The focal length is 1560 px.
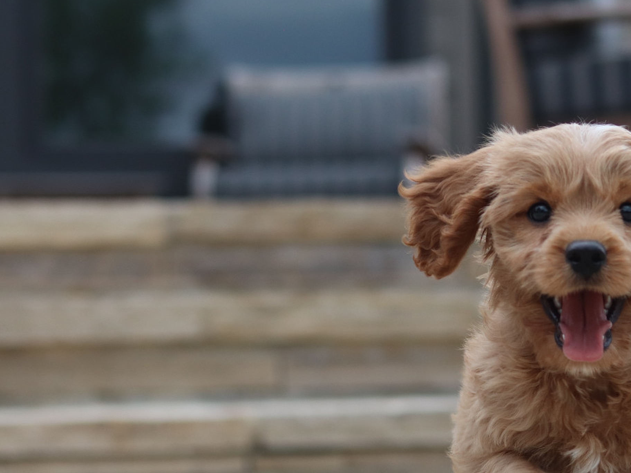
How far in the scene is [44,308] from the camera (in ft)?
18.4

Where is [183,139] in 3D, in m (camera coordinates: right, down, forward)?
(-0.78, -0.57, 9.24)

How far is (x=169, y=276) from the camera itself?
6.20m

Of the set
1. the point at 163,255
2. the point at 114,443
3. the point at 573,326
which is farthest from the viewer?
the point at 163,255

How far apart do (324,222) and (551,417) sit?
12.7 feet

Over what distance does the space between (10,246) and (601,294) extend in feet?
13.5

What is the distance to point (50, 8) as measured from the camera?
29.8 feet

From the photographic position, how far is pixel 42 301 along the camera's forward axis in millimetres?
5624

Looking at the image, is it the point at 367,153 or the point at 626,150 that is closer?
the point at 626,150

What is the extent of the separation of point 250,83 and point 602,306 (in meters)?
6.40

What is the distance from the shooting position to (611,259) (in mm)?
2248

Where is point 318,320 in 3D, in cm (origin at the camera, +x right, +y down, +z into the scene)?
(1, 31, 573)

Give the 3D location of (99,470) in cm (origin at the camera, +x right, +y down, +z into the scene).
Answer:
(-72, 78, 519)

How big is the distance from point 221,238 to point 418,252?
3.62m

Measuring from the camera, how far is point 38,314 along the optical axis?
5592 millimetres

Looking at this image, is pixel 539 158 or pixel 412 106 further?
pixel 412 106

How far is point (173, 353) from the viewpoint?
572 cm

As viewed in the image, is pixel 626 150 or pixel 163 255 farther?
pixel 163 255

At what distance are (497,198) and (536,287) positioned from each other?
179 mm

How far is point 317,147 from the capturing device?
8461 mm

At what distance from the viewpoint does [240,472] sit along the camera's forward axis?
522 centimetres

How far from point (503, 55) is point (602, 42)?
612 mm

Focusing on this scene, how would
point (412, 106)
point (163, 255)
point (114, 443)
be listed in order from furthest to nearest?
point (412, 106) > point (163, 255) > point (114, 443)
